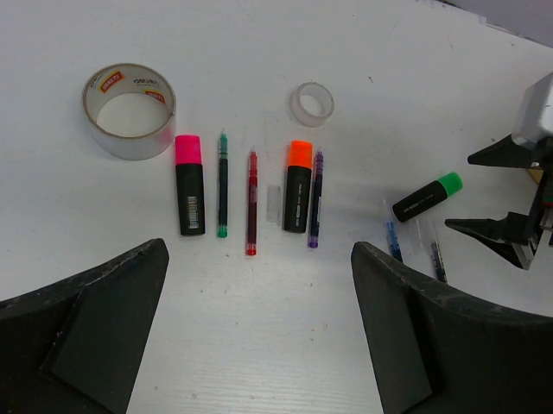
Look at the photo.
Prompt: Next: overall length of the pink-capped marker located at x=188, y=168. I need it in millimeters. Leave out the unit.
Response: 103

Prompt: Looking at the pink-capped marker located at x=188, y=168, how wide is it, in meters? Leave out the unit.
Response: 0.025

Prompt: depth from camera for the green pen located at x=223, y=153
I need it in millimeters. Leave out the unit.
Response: 368

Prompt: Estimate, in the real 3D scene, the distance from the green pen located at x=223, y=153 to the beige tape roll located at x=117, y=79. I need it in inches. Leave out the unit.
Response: 5.0

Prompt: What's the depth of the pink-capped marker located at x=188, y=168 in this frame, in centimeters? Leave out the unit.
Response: 34.3

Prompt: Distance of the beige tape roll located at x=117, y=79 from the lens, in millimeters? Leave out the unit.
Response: 339

